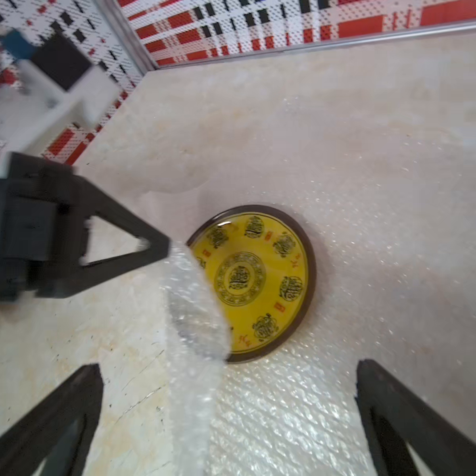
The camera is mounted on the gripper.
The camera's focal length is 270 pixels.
[INFO] the yellow dinner plate width across: 10.4 cm.
[INFO] the yellow dinner plate length estimate: 14.9 cm.
[INFO] shallower of the yellow dinner plate and the bubble wrap: The bubble wrap.
